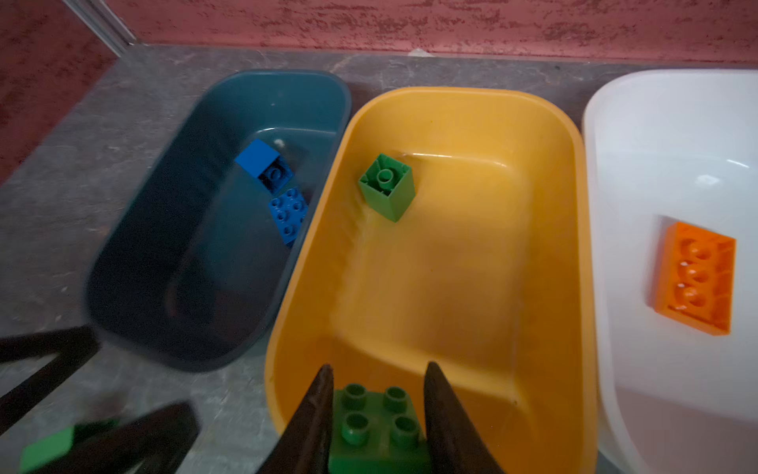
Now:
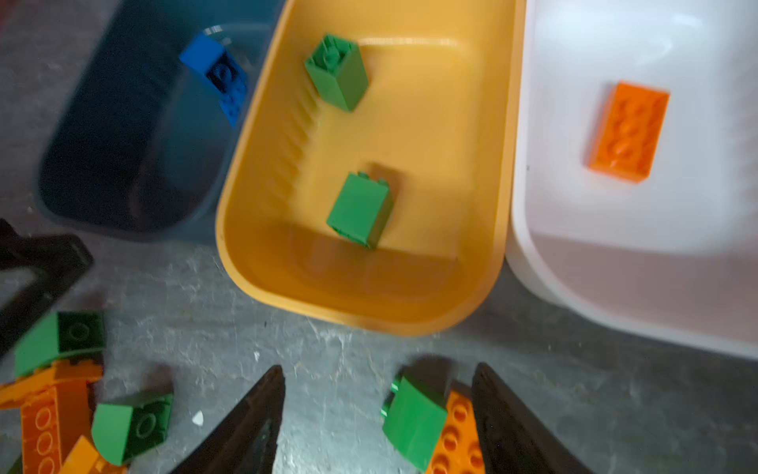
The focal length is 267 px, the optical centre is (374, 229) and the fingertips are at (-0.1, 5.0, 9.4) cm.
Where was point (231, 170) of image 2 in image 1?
[287, 296]
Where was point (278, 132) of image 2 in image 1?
[329, 248]
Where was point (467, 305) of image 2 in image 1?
out of view
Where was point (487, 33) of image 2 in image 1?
[536, 163]
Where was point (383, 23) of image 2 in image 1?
[433, 141]
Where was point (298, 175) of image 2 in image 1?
[342, 286]
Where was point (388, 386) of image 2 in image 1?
out of view
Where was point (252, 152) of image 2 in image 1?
[305, 277]
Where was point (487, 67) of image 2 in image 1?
[536, 191]
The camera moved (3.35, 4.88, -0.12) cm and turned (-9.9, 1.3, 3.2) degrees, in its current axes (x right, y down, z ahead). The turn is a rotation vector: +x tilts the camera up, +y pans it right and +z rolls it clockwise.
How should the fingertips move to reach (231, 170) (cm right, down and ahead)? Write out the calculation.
Match in image 1: (287, 296)
Lens distortion: small, but non-square pixels can throw off triangulation
Depth by eye ~ 16.7 cm
Right of the camera ~ -9.0 cm
Down from the camera ~ -3.5 cm
From the fingertips = (right, down, depth) - fingertips = (-9.0, -3.5, 16.7) - (-0.1, 5.0, 9.4) = (-8.9, -8.5, 7.3) cm
Between the fingers? no
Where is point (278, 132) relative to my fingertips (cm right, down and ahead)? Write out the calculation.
Match in image 1: (329, 248)
Lens distortion: small, but non-square pixels can throw off triangulation
Depth by eye ~ 19.8 cm
Right of the camera ~ -7.1 cm
Down from the camera ~ -6.8 cm
From the fingertips = (right, down, depth) - fingertips = (-7.1, -6.8, 19.8) - (-0.1, 5.0, 9.4) = (-7.0, -11.8, 10.4) cm
Between the fingers? no
